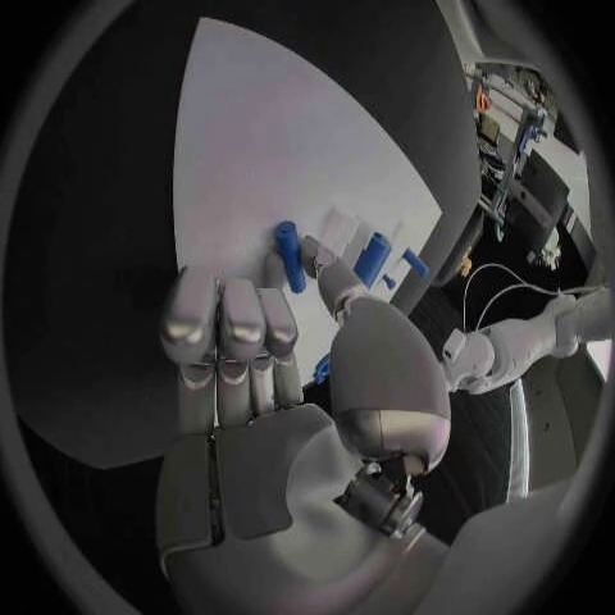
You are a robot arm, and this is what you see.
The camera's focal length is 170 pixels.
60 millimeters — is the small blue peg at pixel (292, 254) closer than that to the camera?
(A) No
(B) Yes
A
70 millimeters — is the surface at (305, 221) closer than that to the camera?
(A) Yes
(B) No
B
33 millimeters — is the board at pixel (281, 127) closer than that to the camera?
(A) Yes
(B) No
B
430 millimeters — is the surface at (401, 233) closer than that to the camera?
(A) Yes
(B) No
A
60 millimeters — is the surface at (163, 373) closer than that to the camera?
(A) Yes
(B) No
B
